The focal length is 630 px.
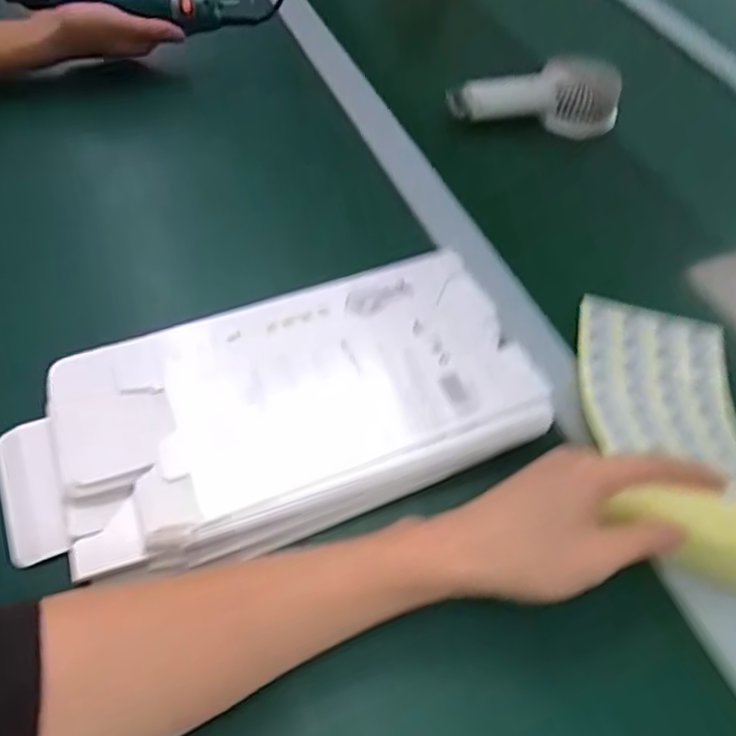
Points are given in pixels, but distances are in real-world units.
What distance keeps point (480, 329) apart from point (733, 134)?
210.8 cm

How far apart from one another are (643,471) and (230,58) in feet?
1.837

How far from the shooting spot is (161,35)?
0.608 m

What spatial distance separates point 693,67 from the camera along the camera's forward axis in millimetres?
1798

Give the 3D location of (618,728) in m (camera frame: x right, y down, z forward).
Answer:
(0.125, 0.180, 0.314)

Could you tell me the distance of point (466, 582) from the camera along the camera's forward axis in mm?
310

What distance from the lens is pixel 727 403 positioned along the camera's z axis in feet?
1.466

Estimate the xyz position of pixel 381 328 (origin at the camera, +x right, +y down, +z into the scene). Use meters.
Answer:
(0.009, -0.027, 0.424)

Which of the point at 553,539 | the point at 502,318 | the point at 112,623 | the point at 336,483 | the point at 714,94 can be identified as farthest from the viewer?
the point at 714,94

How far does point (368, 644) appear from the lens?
0.321 meters

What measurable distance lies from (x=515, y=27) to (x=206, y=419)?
1.599 metres

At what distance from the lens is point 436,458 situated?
0.384m

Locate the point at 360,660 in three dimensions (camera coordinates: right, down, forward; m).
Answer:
(-0.004, 0.149, 0.320)

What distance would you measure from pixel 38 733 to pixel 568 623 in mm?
253

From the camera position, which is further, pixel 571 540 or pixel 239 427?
pixel 239 427

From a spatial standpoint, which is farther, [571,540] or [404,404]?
[404,404]

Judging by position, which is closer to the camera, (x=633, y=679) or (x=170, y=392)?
(x=633, y=679)

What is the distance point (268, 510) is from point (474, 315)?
0.634 feet

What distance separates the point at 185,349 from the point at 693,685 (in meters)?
0.349

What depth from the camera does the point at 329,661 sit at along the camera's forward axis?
0.318 meters

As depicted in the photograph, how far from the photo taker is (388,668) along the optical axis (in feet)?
1.048

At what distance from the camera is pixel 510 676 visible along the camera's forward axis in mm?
319

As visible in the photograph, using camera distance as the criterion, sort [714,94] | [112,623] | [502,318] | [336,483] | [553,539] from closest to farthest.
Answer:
[112,623], [553,539], [336,483], [502,318], [714,94]
